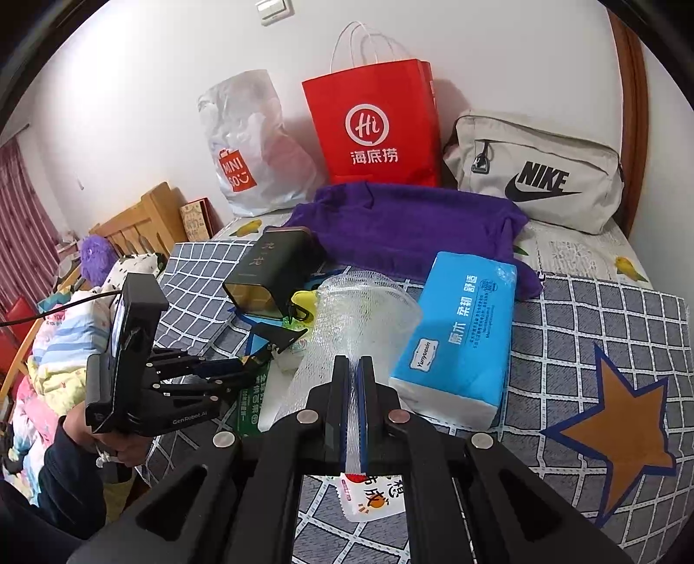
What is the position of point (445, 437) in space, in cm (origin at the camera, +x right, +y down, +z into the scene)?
(2.8, 4.3, 6.9)

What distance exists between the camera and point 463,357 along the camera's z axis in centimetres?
17.6

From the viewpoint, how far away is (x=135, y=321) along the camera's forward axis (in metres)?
0.134

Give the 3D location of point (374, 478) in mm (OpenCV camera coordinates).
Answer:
(16, 136, 164)

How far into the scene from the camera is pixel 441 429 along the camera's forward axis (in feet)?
0.628

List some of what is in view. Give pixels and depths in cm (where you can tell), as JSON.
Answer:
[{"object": "clear mesh plastic bag", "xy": [364, 322]}, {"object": "white shopping bag", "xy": [247, 148], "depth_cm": 43.6}, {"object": "red paper bag", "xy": [376, 126], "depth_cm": 41.3}, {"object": "blue tissue pack", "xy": [464, 334], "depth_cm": 18.9}, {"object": "beige bag", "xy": [537, 172], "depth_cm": 32.5}]

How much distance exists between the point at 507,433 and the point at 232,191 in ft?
2.132

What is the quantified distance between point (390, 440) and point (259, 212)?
0.602 meters

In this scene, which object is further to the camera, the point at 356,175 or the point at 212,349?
the point at 356,175

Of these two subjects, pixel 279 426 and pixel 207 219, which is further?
pixel 207 219

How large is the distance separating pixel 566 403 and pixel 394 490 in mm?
170

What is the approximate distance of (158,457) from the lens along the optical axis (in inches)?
7.77

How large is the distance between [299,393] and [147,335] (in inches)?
4.51

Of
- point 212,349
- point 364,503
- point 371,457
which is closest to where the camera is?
point 371,457

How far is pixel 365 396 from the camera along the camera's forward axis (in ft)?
0.289

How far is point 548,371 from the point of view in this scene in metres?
0.200

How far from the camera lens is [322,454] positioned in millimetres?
65

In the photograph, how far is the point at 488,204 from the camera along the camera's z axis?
38.4 centimetres
